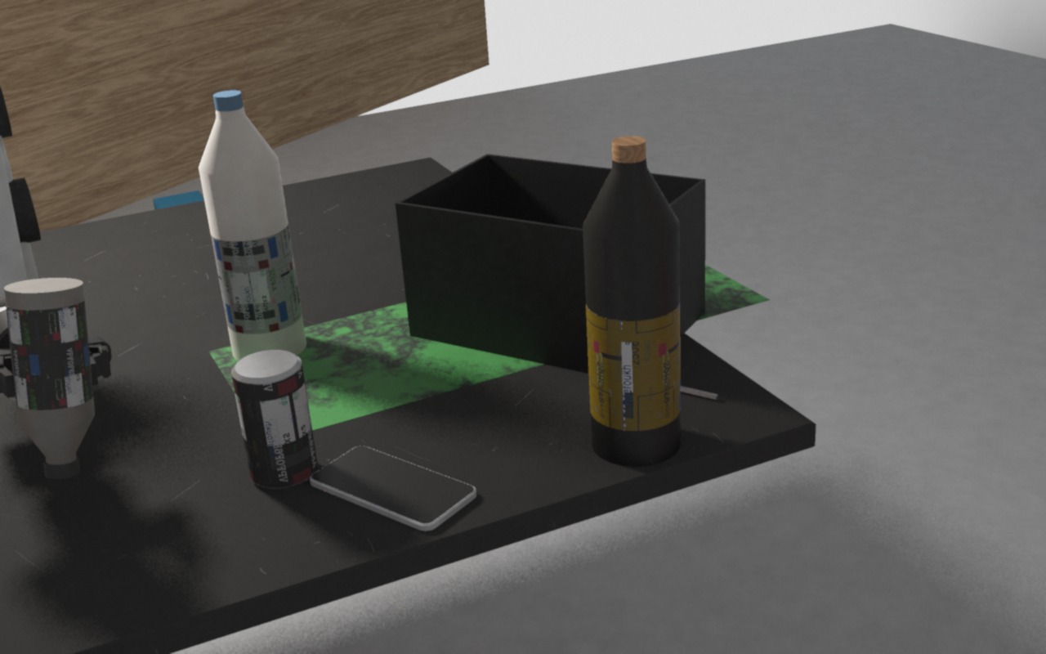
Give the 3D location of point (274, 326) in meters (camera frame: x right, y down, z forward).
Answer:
(-0.289, 0.000, 1.394)

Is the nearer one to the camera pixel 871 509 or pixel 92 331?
pixel 92 331

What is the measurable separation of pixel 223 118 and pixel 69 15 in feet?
11.78

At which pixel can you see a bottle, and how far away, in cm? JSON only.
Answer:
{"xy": [632, 314], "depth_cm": 109.0}

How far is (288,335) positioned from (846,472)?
1.74 metres

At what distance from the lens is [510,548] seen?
2585mm

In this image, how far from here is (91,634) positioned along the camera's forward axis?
0.98 metres

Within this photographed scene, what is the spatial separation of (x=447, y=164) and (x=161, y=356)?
3.74 m

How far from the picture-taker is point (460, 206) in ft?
4.91

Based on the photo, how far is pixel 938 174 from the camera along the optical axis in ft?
15.14

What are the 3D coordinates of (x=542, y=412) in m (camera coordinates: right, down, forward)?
(0.020, 0.090, 1.266)

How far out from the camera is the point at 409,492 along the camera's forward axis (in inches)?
44.34

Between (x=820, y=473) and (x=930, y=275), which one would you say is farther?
(x=930, y=275)

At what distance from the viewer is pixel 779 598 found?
7.812 ft

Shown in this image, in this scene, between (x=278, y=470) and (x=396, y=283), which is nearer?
(x=278, y=470)

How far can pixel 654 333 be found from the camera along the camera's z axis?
1.10 m

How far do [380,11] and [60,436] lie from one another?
5.14m

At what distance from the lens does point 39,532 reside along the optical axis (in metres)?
1.12
